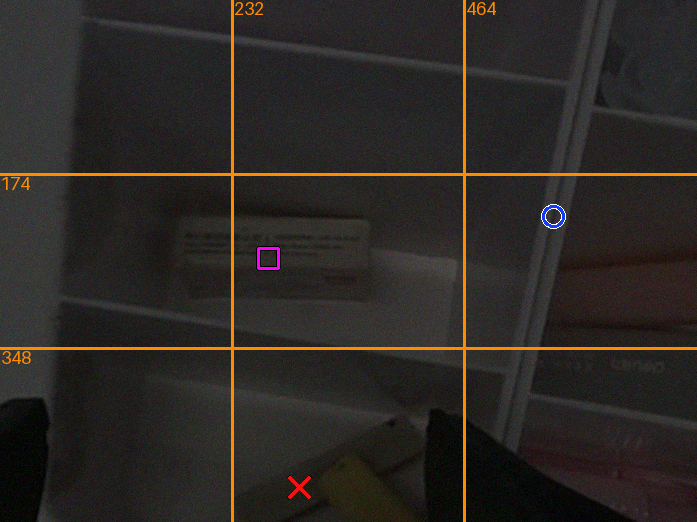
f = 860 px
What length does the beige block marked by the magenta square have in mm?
54 mm
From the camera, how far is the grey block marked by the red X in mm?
245 mm
